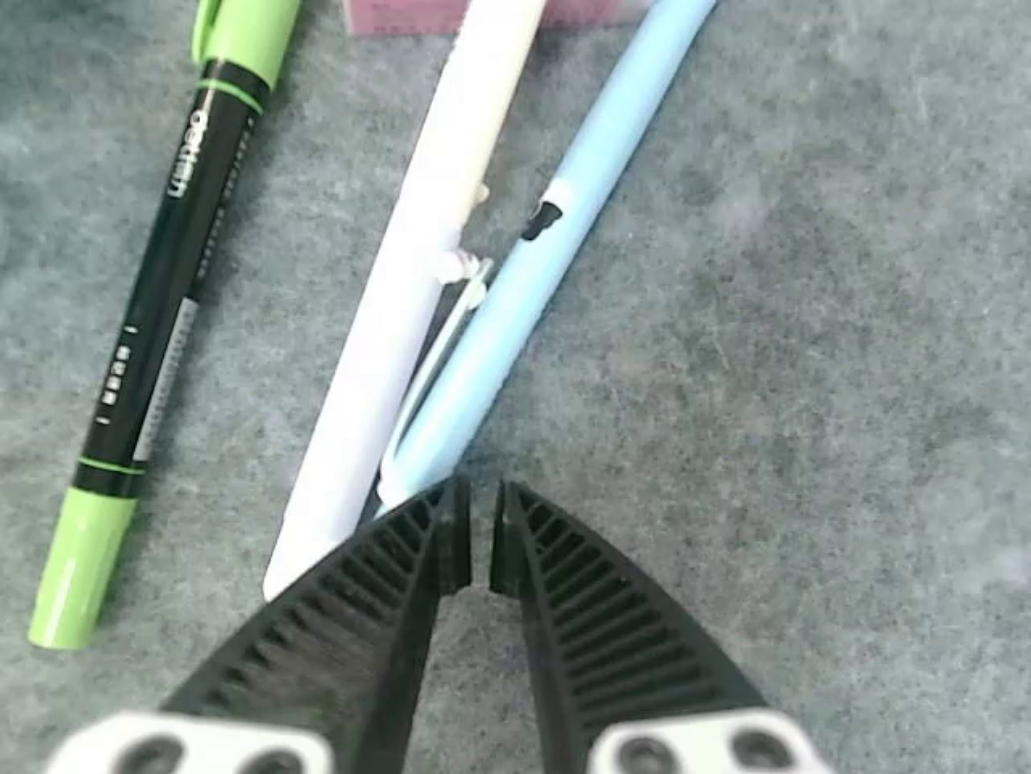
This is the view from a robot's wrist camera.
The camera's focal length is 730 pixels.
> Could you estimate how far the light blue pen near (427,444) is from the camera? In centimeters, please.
12.5 centimeters
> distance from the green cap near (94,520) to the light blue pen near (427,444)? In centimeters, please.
5.4 centimeters
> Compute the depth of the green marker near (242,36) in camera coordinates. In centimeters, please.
12.3 centimeters
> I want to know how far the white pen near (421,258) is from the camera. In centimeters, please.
11.9 centimeters
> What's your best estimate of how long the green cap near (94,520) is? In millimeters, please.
25 millimeters
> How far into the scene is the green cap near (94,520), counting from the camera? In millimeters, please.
117 millimeters
